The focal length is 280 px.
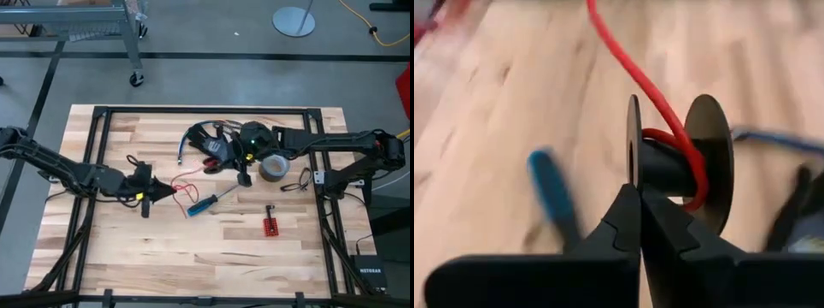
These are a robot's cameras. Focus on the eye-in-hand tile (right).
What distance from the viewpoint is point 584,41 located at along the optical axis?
0.438 m

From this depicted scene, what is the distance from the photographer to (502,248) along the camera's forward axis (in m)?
0.281

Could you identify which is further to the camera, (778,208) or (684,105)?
(684,105)

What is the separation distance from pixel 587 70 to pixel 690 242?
1.237 ft

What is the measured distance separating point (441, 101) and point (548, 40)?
0.187 m

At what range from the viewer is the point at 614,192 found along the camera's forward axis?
12.13 inches

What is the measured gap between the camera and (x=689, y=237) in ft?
0.214

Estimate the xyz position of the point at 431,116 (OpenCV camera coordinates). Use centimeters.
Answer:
(-26.2, -5.2, 37.4)

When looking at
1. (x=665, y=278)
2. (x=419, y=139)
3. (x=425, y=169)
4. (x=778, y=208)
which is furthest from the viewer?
(x=419, y=139)

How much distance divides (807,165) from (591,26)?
1.210ft

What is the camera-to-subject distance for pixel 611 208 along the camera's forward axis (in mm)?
82

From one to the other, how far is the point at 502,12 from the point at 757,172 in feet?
1.605

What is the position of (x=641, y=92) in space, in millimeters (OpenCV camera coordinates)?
(31, -85, 379)

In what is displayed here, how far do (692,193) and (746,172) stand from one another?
216 mm

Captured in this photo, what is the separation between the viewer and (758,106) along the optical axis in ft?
1.179

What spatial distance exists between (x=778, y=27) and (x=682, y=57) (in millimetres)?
164

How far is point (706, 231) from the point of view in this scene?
0.068 metres

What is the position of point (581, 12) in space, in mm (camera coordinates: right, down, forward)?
(-65, -245, 475)

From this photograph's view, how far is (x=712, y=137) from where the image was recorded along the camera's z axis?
0.125 metres

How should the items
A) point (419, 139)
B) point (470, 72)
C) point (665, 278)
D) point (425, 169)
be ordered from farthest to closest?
point (470, 72), point (419, 139), point (425, 169), point (665, 278)

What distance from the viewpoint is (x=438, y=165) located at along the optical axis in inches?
13.15

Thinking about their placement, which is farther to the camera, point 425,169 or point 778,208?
point 425,169

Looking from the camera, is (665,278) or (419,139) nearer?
(665,278)
